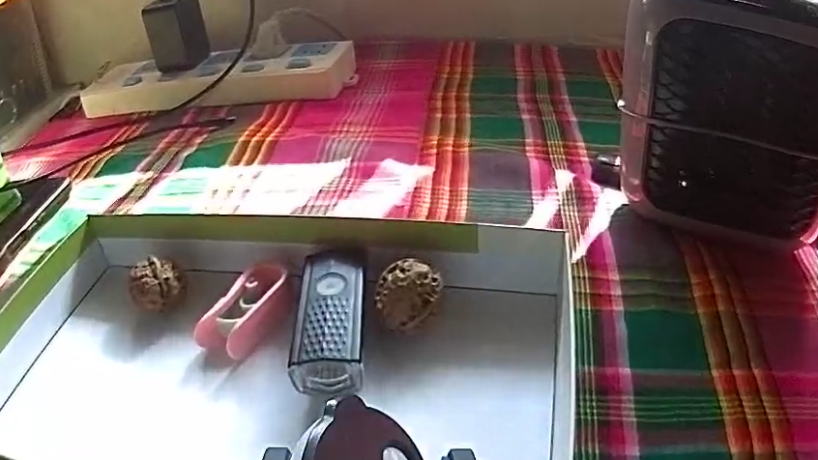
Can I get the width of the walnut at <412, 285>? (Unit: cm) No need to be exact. 3 centimetres
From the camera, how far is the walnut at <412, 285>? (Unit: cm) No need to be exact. 23 centimetres
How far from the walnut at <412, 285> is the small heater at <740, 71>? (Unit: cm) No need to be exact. 18 centimetres
